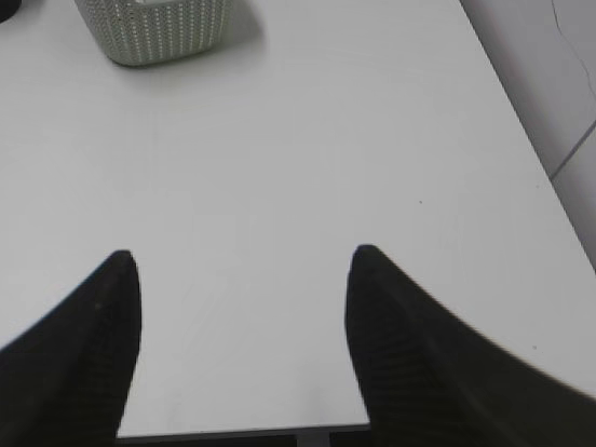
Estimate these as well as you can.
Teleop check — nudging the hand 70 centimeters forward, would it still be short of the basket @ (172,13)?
No.
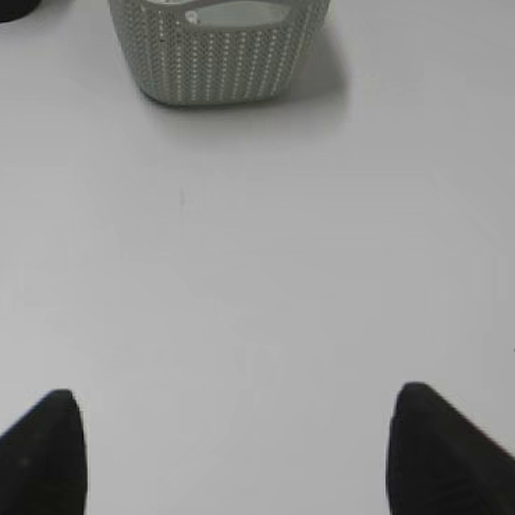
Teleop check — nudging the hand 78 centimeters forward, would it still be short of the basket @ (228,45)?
No.
